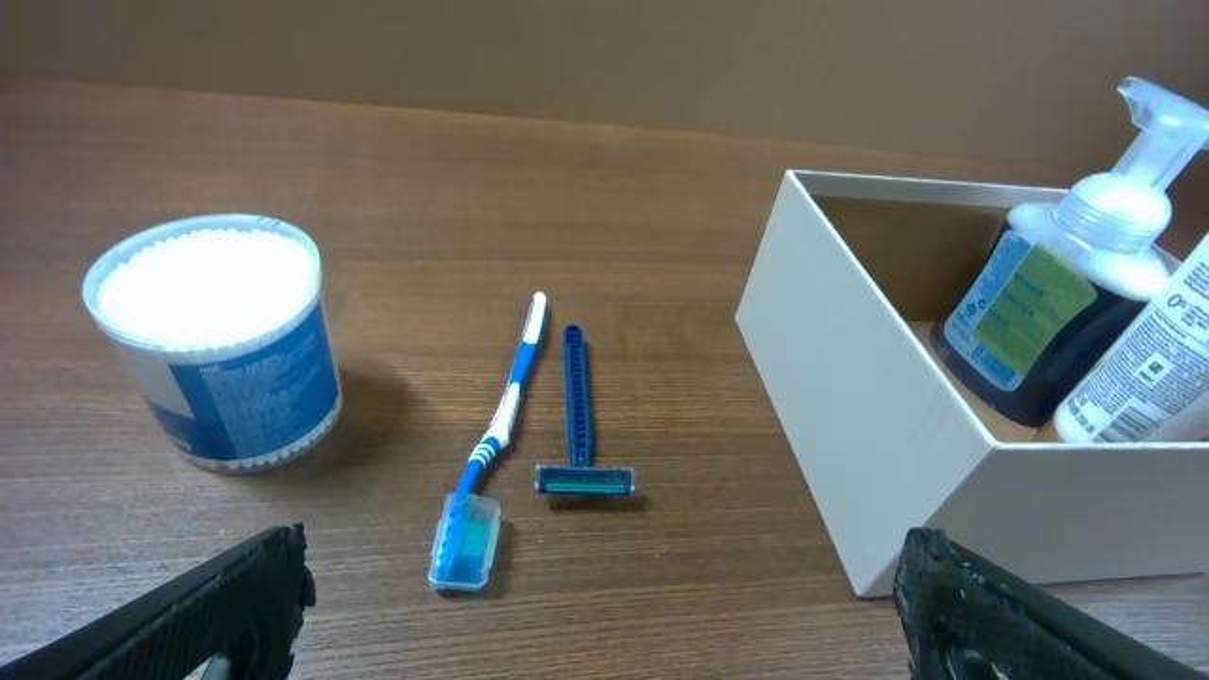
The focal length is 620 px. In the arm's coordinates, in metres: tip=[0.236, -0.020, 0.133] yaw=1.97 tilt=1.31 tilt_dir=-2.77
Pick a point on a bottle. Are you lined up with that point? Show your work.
Bottle: at (1077, 271)
Going straight down, the gripper lands: below the picture
Error right in the picture ≈ 0.241 m
Error up in the picture ≈ 0.200 m
Picture right, in the arm's axes = (cos(yaw), sin(yaw)) = (cos(1.97), sin(1.97)) = (-0.389, 0.921)
Picture up, in the arm's axes = (-sin(yaw), cos(yaw)) = (-0.921, -0.389)
Move = error right × picture right + error up × picture up = 0.241 × (-0.389, 0.921) + 0.200 × (-0.921, -0.389) = (-0.278, 0.144) m
New position = tip + move = (0.236, -0.020) + (-0.278, 0.144) = (-0.042, 0.124) m
Length of the move = √((-0.278)² + 0.144²) = 0.313 m
Lined up (within 0.02 m)? 0.313 ≥ 0.02, so no
